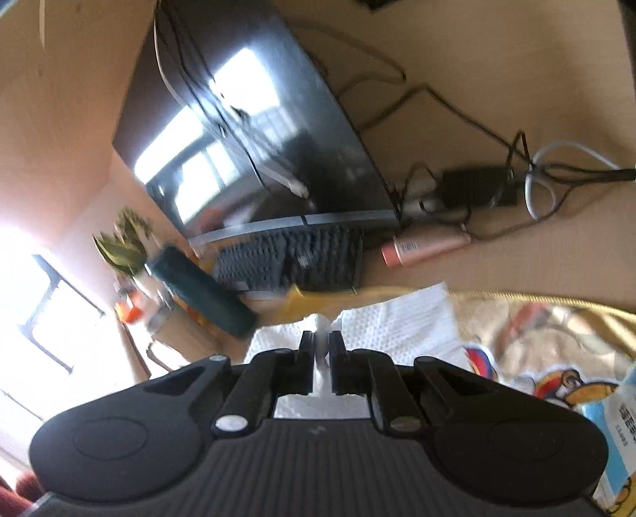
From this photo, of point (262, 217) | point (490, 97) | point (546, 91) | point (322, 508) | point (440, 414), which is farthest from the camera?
point (262, 217)

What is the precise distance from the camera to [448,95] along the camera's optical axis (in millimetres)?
299

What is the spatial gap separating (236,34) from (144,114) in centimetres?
31.6

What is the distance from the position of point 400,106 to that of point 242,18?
0.767ft

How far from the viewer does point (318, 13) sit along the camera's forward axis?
27.4 centimetres

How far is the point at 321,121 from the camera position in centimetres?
26.9

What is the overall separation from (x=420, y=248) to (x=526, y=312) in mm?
161

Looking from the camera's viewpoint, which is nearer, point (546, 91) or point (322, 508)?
point (322, 508)

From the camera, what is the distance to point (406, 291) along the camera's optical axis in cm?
35.6

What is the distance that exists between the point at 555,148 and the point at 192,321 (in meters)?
0.607

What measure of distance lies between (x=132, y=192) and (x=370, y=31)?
129.9 centimetres

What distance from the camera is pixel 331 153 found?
296 millimetres

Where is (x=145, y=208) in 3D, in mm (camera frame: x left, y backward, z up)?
(773, -1126, 263)

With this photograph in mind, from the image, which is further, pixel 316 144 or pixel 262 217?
pixel 262 217

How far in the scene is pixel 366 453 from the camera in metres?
0.047

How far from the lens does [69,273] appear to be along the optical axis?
1205 mm

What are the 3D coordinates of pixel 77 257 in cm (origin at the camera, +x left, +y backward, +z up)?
(131.4, -119.8, 5.8)

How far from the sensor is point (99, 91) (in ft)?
1.435

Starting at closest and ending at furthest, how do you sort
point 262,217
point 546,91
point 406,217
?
point 546,91 < point 406,217 < point 262,217

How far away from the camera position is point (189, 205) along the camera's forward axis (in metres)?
0.624

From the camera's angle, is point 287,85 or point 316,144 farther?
point 316,144

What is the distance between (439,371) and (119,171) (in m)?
1.441

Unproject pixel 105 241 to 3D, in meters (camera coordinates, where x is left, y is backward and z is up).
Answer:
(0.737, -0.817, 0.090)
